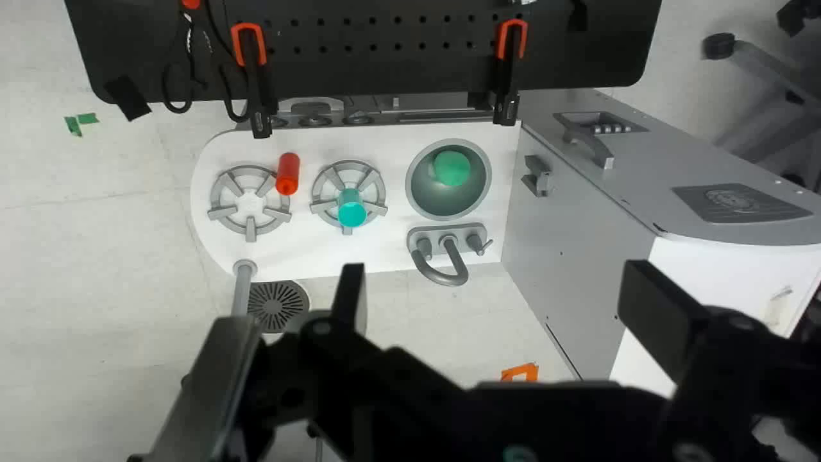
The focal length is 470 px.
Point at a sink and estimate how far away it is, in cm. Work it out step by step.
Position in the image: (445, 200)
Edges: (405, 179), (491, 179)
Size in pixels = 491 - 405 = 86 px
Real size ~ 16.8 cm
Distance from the camera = focal length * real size / size in pixels = 470 * 16.8 / 86 = 91.8 cm
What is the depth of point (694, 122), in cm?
150.6
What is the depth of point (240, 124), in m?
0.792
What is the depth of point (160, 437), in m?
0.082
